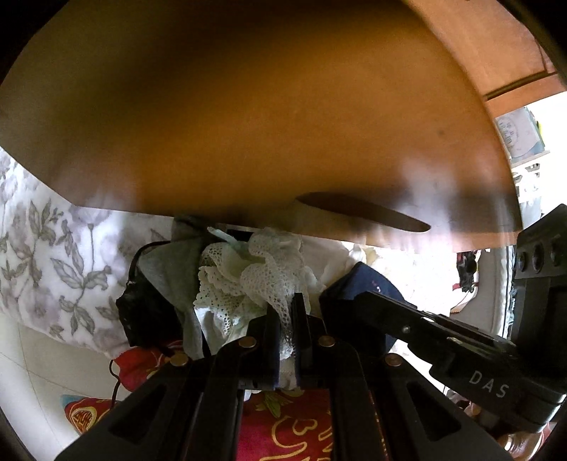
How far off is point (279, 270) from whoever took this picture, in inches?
About 4.7 in from the camera.
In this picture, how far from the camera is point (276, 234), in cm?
Somewhere near 14.1 cm.
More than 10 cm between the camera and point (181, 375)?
nope
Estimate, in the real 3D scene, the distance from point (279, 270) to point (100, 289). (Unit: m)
Estimated: 0.230 m.
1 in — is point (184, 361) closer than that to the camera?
nope
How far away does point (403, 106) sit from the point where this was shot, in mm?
Close to 33 mm.
